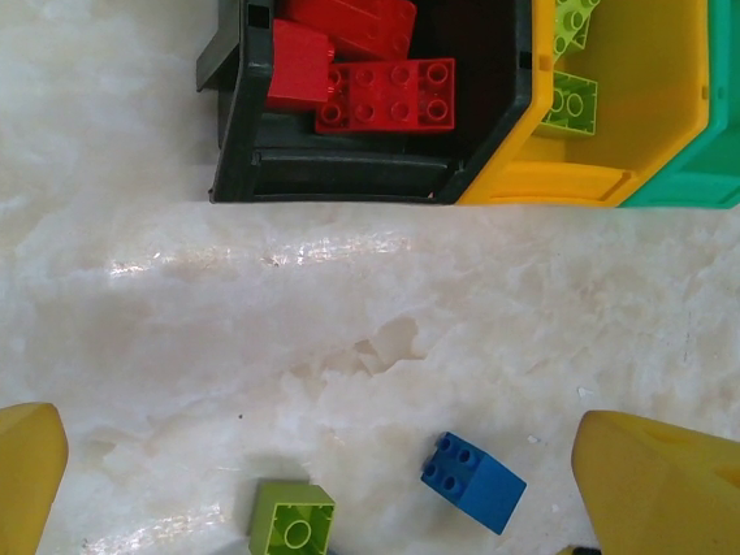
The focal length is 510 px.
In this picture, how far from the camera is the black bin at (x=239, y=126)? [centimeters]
Depth: 17.6 centimeters.

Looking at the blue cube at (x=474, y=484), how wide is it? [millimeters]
About 31 millimeters.

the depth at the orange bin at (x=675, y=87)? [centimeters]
Around 26.3 centimeters.

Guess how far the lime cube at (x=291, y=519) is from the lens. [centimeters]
Its depth is about 23.3 centimeters.

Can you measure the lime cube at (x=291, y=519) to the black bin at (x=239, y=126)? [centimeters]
They're about 17.6 centimeters apart.

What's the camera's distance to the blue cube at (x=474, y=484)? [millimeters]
264 millimeters, roughly.

